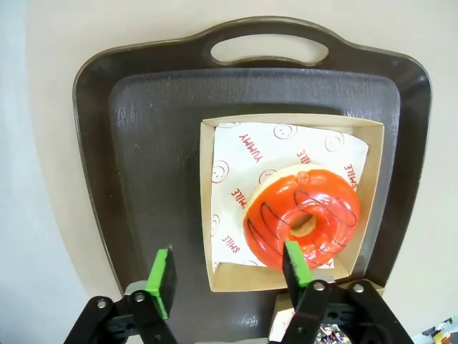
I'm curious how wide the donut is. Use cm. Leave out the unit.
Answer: 8.5
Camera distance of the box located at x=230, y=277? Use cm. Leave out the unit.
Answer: 21.0
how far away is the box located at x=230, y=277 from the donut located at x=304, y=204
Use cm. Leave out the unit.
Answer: 9.2
